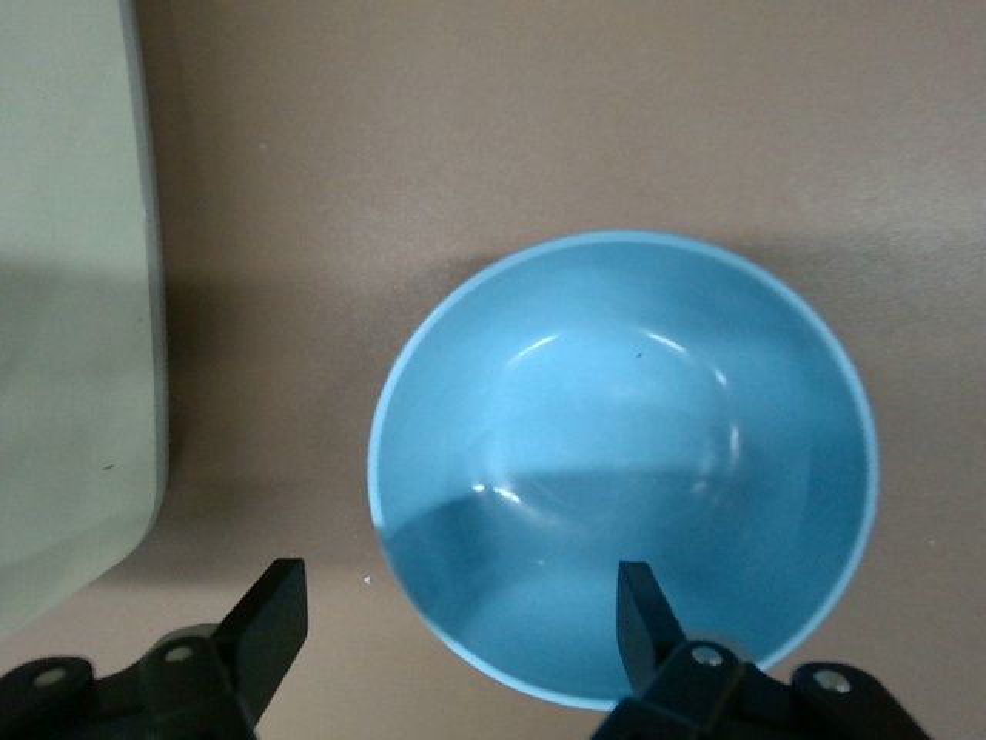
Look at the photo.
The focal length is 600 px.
1. So is the blue bowl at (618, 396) left of the fingers, or right of them? Return JSON.
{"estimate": "right"}
2. wrist view, how much up or down to line the jaws with the blue bowl, in inches? Return JSON. Positive means up.
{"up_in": 2.0}
3. Teleop check — nudging the hand 1 inch forward, would it still be short of the blue bowl? Return JSON.
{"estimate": true}
